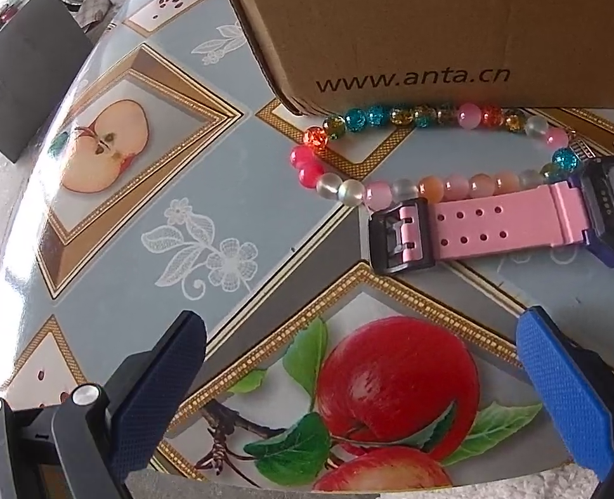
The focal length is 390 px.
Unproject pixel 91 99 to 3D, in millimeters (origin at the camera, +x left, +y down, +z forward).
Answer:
(154, -98, 227)

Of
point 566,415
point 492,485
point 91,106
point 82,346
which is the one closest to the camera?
point 566,415

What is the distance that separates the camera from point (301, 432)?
0.389 feet

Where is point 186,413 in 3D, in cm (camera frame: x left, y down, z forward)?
(4.6, 6.1, 13.1)

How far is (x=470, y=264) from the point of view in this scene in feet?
0.41

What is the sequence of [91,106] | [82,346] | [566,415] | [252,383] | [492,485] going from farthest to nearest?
[91,106] → [82,346] → [252,383] → [492,485] → [566,415]

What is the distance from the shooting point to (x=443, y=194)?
0.13 metres

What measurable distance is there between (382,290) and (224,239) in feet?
0.22

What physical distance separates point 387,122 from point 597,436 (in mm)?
137

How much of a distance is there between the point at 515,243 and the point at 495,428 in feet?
0.20

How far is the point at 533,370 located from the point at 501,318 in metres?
0.03

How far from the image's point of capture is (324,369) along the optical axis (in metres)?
0.12

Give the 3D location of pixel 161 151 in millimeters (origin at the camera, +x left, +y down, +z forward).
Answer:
(76, -48, 185)

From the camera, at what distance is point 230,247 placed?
15.2 cm

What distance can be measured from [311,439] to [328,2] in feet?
0.47

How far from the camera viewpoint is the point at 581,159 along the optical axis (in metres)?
0.12

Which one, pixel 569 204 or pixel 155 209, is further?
pixel 155 209

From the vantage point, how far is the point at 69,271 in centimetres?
17.0

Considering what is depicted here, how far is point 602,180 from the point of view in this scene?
10.4 centimetres

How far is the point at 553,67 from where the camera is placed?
114 millimetres

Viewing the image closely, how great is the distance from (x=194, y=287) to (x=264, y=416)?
0.06 meters

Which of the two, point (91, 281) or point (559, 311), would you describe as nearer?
point (559, 311)

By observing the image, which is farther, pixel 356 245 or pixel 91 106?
pixel 91 106
